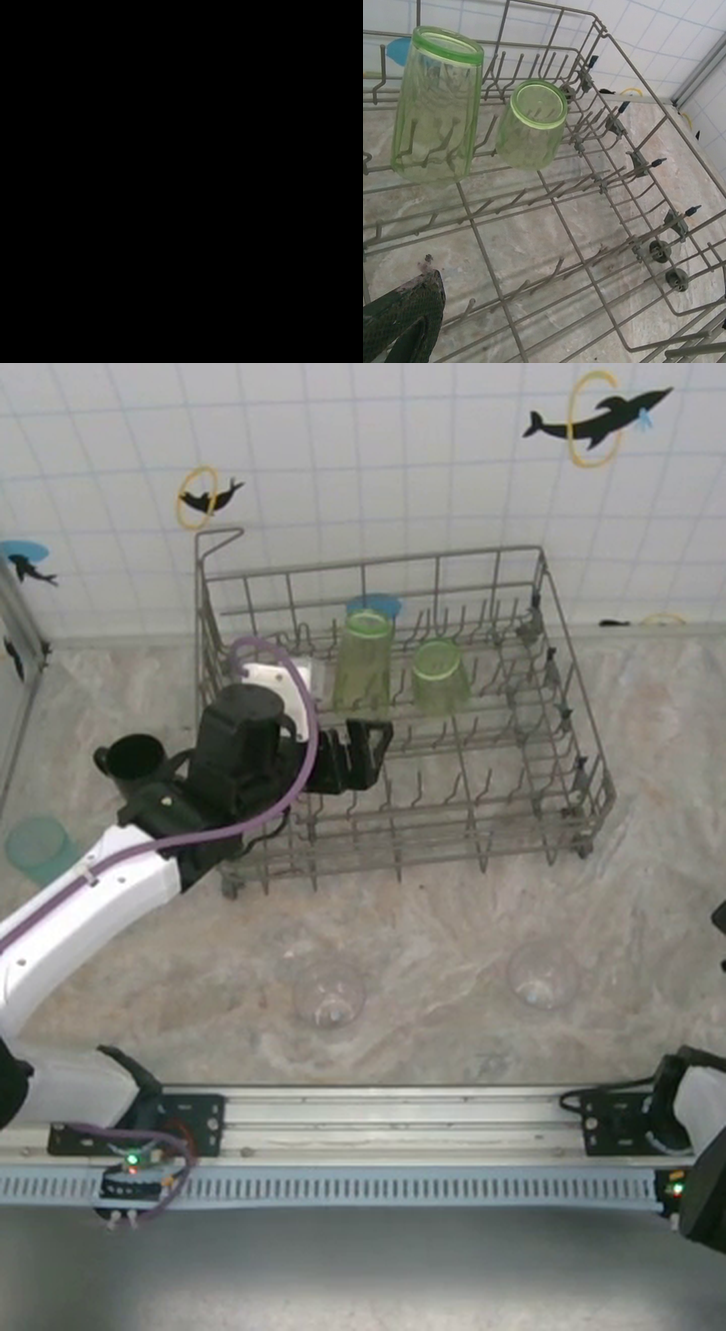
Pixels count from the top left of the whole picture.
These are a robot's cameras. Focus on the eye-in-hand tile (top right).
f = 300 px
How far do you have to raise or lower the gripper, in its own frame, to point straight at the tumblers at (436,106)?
1.1 cm up.
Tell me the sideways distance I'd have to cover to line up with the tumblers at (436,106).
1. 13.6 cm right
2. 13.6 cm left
2
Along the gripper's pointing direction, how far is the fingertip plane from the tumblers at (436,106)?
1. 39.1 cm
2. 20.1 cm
2
